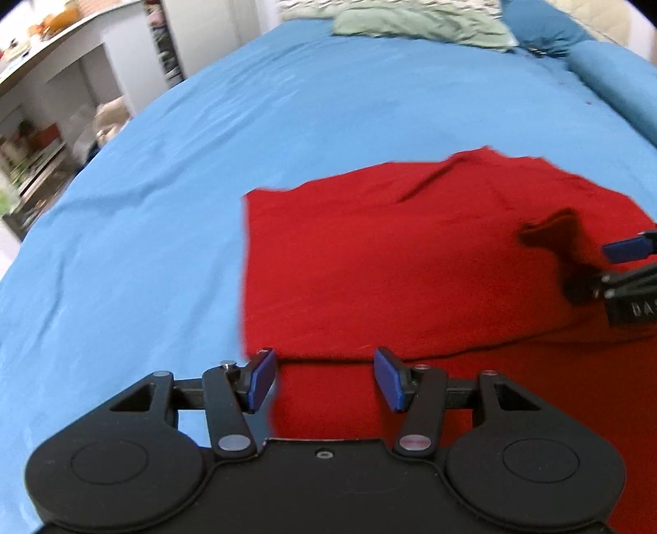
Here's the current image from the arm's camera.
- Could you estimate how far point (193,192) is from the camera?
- It's about 0.258 m away.
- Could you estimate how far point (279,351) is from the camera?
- It's about 0.148 m away.
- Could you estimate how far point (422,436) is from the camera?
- It's about 0.063 m away.
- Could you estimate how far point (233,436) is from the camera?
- It's about 0.063 m away.
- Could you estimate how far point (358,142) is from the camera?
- It's about 0.280 m away.
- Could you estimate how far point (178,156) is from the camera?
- It's about 0.304 m away.
